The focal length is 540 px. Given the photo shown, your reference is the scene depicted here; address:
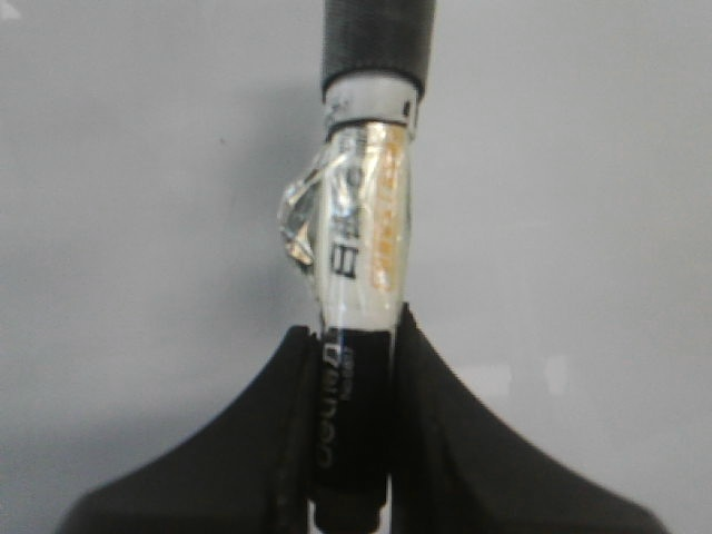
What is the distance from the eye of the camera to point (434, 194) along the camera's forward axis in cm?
18.2

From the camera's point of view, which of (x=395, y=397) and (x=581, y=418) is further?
(x=581, y=418)

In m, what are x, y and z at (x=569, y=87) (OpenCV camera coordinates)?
(0.067, -0.049, 0.175)

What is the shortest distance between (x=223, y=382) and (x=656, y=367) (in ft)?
0.550

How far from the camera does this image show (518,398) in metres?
0.215

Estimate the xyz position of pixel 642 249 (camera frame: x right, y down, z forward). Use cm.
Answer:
(10.3, 0.3, 19.8)

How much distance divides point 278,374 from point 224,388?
0.370 feet

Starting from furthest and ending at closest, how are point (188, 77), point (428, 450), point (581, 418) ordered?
point (581, 418)
point (188, 77)
point (428, 450)

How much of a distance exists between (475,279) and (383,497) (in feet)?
0.336

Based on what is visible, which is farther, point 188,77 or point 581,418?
point 581,418

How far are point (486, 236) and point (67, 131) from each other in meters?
0.137

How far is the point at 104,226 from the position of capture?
174mm

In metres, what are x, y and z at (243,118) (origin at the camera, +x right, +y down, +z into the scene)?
(-0.035, -0.038, 0.166)

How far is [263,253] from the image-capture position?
0.600ft

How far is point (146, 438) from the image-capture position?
0.203 m

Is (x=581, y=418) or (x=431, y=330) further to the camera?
(x=581, y=418)

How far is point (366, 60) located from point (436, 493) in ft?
0.252

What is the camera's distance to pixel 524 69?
17.1cm

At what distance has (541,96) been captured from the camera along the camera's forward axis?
175mm

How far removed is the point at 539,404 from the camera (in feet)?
0.711

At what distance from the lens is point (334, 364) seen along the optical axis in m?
0.105

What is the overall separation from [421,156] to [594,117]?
0.058m

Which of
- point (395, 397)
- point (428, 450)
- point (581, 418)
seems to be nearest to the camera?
point (428, 450)
